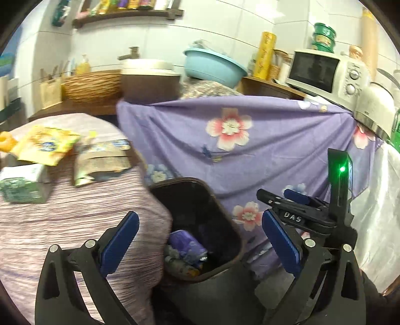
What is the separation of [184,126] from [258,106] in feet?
0.901

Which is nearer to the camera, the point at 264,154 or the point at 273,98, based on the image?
the point at 273,98

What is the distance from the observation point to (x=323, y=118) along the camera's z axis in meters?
0.362

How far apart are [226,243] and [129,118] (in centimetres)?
55.8

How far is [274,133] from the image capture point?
0.458 metres

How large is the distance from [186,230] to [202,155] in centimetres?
31.1

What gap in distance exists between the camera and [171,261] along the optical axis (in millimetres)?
475

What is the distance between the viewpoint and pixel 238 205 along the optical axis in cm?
62.3

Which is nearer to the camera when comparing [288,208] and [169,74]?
[288,208]

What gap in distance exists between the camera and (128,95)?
0.504 metres

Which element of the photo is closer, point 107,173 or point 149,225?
point 149,225

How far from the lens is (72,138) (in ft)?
0.690

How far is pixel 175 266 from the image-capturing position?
1.515 feet

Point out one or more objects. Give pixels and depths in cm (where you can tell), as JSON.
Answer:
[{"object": "dark bin", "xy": [197, 225], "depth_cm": 54.7}, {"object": "purple flowered cloth", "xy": [262, 140], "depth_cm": 48.0}, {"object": "white microwave", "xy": [325, 73]}, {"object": "striped cloth", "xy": [75, 220], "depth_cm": 13.6}, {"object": "yellow packet", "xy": [48, 147]}, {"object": "teal basin", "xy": [215, 67], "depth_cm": 57.3}]

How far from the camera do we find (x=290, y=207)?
0.515 feet

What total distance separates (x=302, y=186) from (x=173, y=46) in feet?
3.410

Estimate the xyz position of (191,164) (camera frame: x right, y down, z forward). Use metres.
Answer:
(-0.035, -0.012, 0.601)

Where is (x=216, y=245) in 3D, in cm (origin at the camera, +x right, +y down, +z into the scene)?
(5.1, 25.6, 45.7)
